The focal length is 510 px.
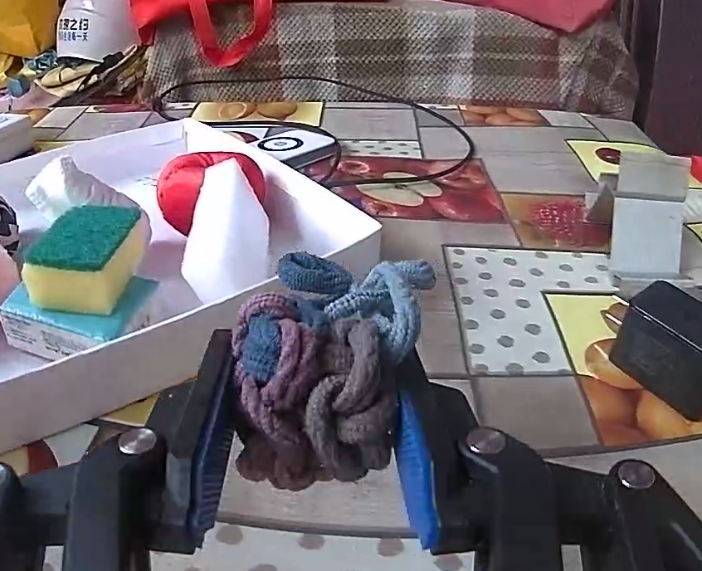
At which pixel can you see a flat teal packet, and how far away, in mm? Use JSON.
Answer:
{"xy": [77, 323], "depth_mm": 201}

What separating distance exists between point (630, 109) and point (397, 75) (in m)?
0.355

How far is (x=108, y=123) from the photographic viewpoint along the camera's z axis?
0.543 metres

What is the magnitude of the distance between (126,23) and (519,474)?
920 millimetres

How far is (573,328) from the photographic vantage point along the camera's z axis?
0.267 meters

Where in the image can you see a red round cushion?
(202, 190)

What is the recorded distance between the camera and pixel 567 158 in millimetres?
457

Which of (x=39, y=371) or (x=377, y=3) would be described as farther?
(x=377, y=3)

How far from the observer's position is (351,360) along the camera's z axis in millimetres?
101

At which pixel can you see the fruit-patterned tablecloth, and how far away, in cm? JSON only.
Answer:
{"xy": [500, 314], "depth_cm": 27.5}

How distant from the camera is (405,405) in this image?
0.312 feet

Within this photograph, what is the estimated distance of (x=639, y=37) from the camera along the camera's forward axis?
2.058ft

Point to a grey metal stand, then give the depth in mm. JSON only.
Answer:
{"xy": [645, 219], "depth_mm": 294}

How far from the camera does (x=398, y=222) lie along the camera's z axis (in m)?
0.359

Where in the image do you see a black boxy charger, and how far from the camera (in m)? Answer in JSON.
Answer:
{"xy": [679, 360], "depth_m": 0.204}

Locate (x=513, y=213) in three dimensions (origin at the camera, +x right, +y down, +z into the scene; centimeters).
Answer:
(12.4, -5.2, 37.5)

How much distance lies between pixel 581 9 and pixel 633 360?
526mm

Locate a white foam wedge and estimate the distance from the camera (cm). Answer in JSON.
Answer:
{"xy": [226, 236], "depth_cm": 23.3}

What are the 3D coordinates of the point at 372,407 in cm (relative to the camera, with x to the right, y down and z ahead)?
(0.4, 2.4, 9.8)

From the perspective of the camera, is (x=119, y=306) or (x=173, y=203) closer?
(x=119, y=306)

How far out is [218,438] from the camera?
89 mm

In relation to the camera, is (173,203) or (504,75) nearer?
(173,203)

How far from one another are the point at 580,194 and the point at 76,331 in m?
0.385
